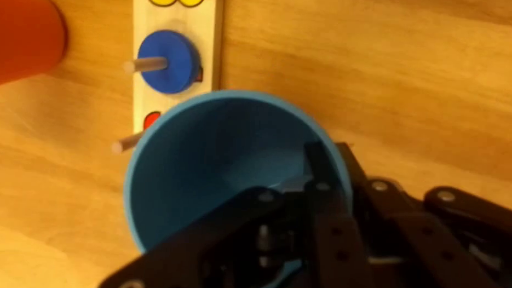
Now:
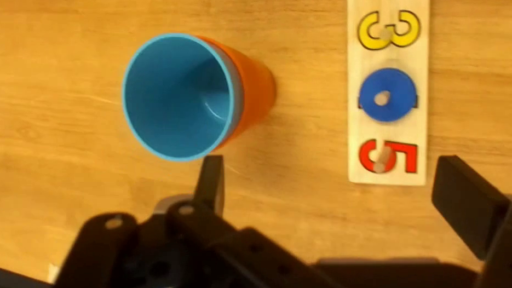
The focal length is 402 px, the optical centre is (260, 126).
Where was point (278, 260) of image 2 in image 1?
on the gripper
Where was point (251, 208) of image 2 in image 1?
[46, 172]
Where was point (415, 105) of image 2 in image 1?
[200, 78]
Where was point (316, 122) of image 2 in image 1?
[109, 83]
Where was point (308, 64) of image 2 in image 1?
[101, 13]
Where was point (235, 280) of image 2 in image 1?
on the gripper
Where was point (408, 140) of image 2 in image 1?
hidden
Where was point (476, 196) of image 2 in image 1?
on the gripper
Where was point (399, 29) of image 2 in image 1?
out of view
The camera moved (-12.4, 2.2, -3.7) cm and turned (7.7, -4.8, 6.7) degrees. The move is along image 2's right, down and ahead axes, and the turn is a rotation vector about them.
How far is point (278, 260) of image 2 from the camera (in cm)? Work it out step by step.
Same point in image 1: it moves with the camera, so can't triangulate
Estimated depth ≈ 8.6 cm
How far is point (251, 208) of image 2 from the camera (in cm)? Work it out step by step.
Same point in image 1: (46, 172)
Lens distortion: small
With the camera's turn undone = (46, 172) rotated by (-7.7, 4.8, -6.7) degrees = (92, 248)
Parallax in x = 92 - 251 = -159 px
Pixels from centre = 92 - 260 = -168 px
Depth = (focal length · move right - pixels from centre · move ahead) / parallax = (402 · (-12.4) - (-168) · (-3.7)) / (-159) = (-4984.8 - 621.6) / (-159) = -5606.4 / (-159) = 35.3 cm
